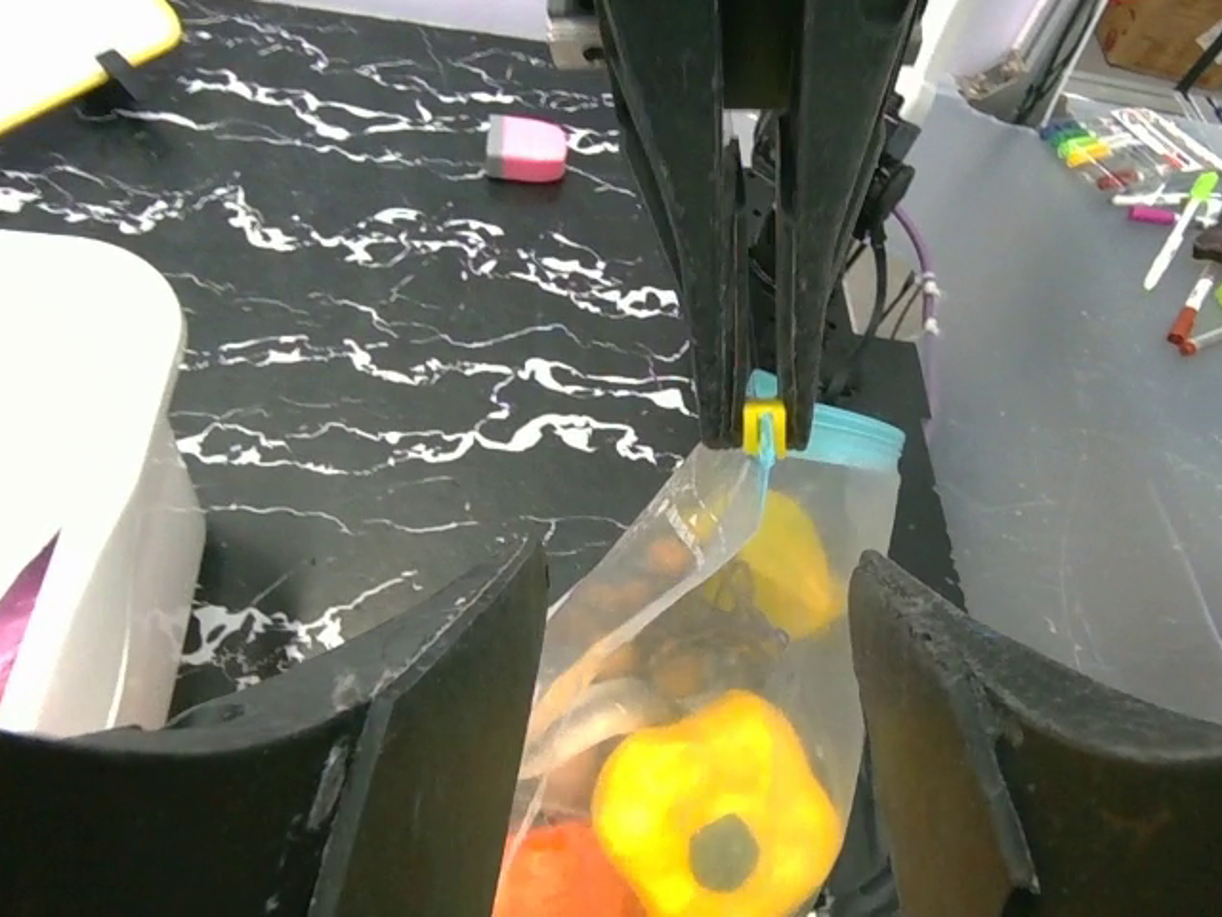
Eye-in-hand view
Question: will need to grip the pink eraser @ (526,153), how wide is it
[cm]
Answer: ~5.1 cm

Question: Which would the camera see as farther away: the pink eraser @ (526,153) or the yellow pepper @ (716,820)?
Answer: the pink eraser

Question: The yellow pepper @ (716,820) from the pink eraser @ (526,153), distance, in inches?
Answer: ~17.9 in

